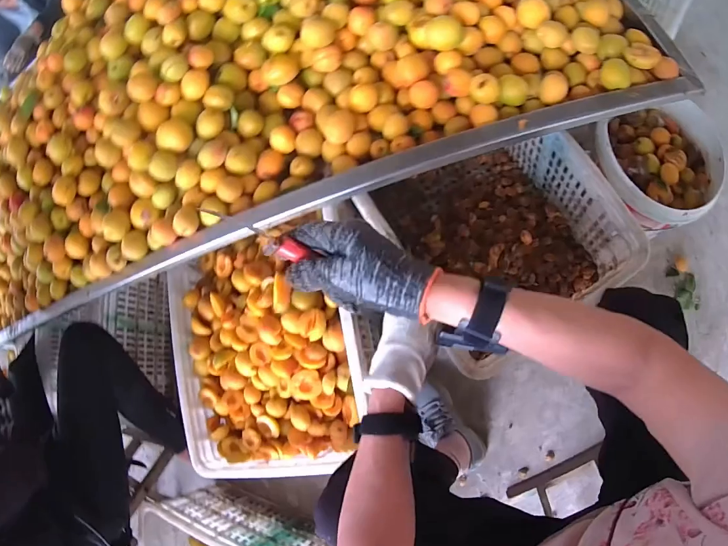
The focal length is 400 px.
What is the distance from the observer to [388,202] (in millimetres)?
898

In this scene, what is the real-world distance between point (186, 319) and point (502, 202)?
0.669 m

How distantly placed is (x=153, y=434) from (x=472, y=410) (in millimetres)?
693

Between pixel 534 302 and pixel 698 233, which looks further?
pixel 698 233

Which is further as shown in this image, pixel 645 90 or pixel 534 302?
pixel 645 90

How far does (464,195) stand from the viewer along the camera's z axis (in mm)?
832

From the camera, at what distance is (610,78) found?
0.379 m

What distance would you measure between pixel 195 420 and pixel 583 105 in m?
0.771

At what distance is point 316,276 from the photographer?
12.74 inches

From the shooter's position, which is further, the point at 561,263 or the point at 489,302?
the point at 561,263

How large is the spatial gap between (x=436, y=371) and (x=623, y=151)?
0.571 metres

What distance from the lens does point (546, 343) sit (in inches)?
11.46

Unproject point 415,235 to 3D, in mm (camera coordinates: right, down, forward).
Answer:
(111, -81, 853)

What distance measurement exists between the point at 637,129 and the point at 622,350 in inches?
22.03

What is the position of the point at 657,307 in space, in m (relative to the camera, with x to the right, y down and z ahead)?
(0.323, 0.040, 0.358)

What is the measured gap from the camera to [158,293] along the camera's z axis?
90.8 cm

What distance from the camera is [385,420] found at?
0.359m

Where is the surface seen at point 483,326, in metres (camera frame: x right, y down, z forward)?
(0.092, 0.041, 0.301)

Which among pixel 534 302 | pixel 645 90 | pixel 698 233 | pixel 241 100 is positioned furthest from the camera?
pixel 698 233

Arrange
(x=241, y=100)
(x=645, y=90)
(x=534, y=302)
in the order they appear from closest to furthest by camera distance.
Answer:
(x=534, y=302) → (x=645, y=90) → (x=241, y=100)

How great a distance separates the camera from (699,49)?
685 mm

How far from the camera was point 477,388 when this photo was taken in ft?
2.482

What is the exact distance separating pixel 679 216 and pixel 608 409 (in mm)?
361
